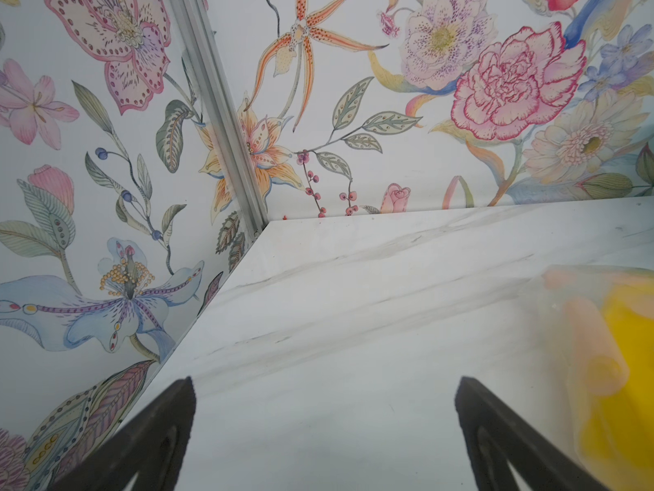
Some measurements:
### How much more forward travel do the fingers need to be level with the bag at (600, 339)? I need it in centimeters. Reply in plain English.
Moving straight along its axis, the tool tip reaches the level of the bag at (600, 339) after 4.7 centimeters.

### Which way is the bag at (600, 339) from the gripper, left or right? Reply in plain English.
With respect to the fingers, the bag at (600, 339) is located on the right.

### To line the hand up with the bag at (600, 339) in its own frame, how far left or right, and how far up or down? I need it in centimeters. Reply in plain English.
In the tool frame, pointing the fingers straight at the bag at (600, 339) calls for a shift of 14.9 centimeters to the right and 2.5 centimeters down.

